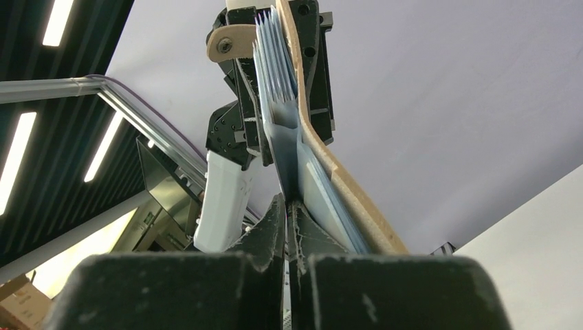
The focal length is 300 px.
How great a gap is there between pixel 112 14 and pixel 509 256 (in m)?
2.695

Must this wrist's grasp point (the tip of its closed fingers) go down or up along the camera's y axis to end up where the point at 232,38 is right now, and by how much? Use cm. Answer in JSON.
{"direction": "up", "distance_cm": 10.2}

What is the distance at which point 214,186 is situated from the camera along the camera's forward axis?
0.388 meters

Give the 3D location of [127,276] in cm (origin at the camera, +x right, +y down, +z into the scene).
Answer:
(-1.8, 1.2, 3.3)

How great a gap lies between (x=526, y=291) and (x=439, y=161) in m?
0.272

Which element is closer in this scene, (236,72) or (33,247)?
(236,72)

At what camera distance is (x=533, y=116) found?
1.806 ft

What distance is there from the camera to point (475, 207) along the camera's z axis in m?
0.635

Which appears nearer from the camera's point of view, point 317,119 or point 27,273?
point 317,119

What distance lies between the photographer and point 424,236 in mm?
688

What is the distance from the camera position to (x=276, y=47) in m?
0.121

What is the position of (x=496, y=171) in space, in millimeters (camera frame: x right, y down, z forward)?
(420, 11, 599)

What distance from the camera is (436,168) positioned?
0.631 metres

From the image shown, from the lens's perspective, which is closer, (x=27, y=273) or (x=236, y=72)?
(x=236, y=72)

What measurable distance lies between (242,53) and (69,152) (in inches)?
137.84

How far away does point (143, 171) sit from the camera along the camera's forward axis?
2.471 ft

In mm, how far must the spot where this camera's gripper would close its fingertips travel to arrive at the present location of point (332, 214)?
52

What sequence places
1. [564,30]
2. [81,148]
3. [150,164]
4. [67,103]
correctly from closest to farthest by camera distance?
[564,30]
[150,164]
[67,103]
[81,148]

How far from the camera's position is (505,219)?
57.8cm

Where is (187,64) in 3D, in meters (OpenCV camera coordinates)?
(-0.245, -0.243, 0.706)

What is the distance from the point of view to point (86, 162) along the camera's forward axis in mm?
3244

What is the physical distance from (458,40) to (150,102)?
2.377ft

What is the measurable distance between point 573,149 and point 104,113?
137.03 inches

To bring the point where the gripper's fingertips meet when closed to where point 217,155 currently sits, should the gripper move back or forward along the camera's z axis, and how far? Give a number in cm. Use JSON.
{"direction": "forward", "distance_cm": 20.9}

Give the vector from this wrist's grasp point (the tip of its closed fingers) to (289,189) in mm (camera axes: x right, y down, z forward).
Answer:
(1, -6, -17)

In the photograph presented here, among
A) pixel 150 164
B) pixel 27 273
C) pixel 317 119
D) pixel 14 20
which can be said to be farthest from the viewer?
pixel 27 273

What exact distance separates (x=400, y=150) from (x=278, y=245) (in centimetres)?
60.6
